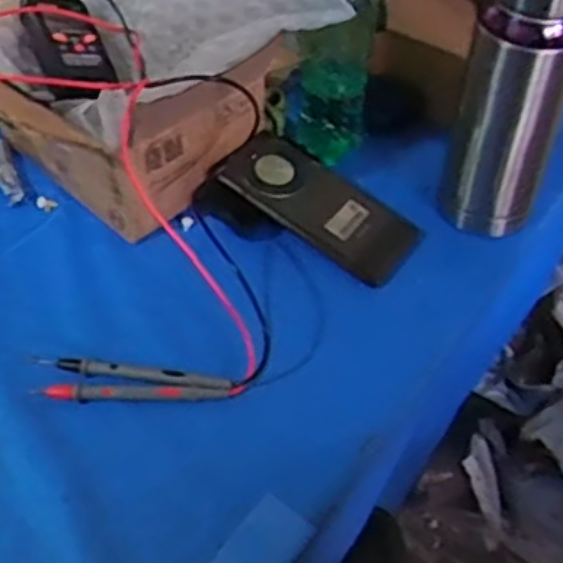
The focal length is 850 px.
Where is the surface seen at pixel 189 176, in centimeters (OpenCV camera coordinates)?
(-7.5, -8.6, 69.0)

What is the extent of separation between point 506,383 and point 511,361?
0.028 m

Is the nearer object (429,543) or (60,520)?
(60,520)

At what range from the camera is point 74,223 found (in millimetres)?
701

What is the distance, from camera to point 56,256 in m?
0.680

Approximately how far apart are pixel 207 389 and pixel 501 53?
0.316 meters

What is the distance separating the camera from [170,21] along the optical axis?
0.668 m

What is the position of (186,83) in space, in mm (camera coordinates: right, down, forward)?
(-67, -139, 592)

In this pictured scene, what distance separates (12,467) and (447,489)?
0.776 metres

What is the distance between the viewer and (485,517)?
44.04 inches

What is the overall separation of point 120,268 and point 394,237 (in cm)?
22.6

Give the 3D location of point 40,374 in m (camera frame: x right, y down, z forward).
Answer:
(-0.174, 0.067, 0.608)

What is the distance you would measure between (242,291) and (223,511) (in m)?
0.149

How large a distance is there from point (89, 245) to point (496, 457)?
2.264 ft

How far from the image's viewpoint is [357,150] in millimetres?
750

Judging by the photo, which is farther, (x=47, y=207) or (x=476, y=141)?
(x=47, y=207)

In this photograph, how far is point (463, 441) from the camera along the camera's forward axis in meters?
1.149

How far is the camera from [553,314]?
105.9 cm

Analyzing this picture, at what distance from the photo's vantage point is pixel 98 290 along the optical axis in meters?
0.657

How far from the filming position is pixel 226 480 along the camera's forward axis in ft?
1.854

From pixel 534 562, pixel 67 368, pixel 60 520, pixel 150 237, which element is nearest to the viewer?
pixel 60 520

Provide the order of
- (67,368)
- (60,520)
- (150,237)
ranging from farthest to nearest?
(150,237) → (67,368) → (60,520)
